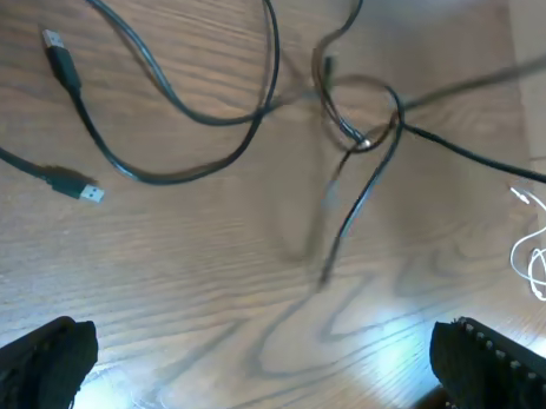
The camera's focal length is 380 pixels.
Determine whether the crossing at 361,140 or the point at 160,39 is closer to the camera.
point at 160,39

